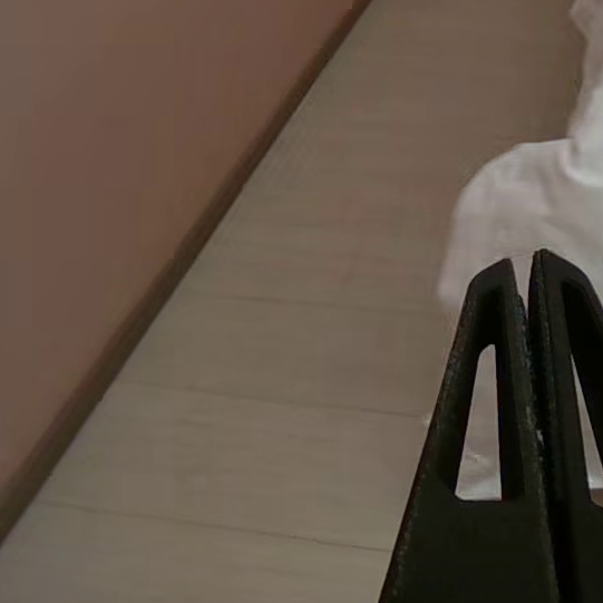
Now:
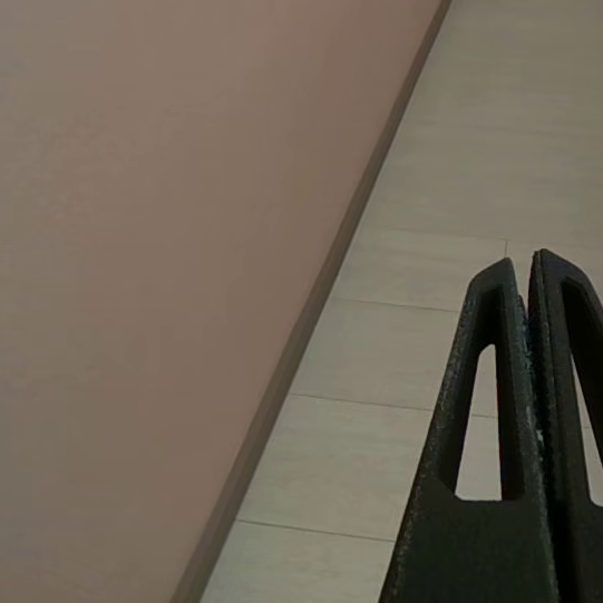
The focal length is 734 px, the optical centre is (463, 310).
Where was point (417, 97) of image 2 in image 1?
[313, 96]
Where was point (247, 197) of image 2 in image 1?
[41, 190]
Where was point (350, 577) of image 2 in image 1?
[133, 556]
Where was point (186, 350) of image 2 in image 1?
out of view
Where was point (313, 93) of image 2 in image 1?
[143, 90]
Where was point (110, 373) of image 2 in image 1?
out of view
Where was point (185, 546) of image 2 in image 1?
out of view
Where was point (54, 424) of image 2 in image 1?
out of view
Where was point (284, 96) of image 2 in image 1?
[95, 93]
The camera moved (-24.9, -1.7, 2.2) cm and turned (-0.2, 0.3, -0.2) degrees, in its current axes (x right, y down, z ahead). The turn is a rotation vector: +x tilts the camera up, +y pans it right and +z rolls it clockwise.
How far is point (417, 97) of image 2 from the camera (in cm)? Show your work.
Match in image 1: (313, 96)
Lens distortion: small
With the camera's turn undone = (313, 96) rotated by (0.2, -0.3, 0.2) degrees = (310, 92)
Parallax in x = 310 - 417 = -107 px
Pixels from centre = 310 - 463 = -153 px
Depth = (focal length × move right - pixels from centre × move ahead) / parallax = (734 × (-24.9) - (-153) × 2.2) / (-107) = (-18276.6 - (-336.6)) / (-107) = -17940 / (-107) = 167.7 cm
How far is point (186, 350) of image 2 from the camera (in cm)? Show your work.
Match in image 1: out of view, so can't triangulate
Depth ≈ 69.2 cm
